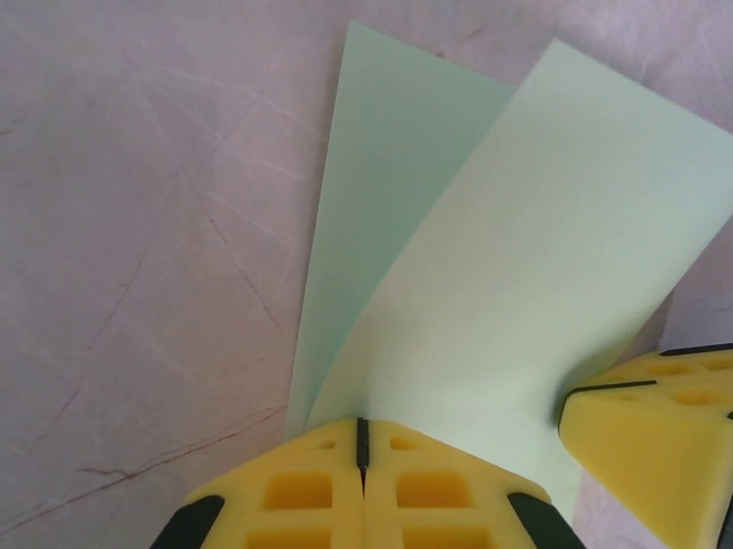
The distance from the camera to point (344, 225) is 82 millimetres.
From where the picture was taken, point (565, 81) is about 99 millimetres away.
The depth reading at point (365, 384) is 92 millimetres.
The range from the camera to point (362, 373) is 91 millimetres.
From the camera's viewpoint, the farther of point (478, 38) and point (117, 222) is point (478, 38).
